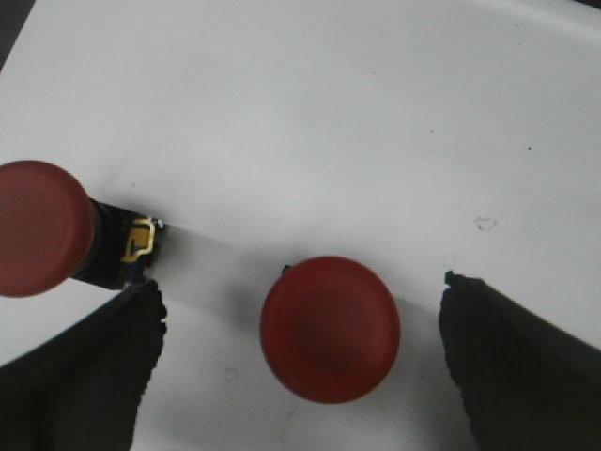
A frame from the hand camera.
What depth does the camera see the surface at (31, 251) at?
about 12.9 centimetres
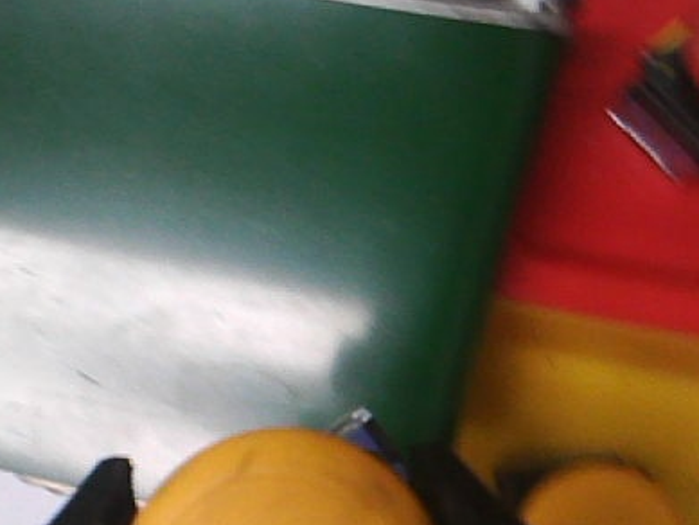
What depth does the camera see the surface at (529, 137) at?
about 23.4 centimetres
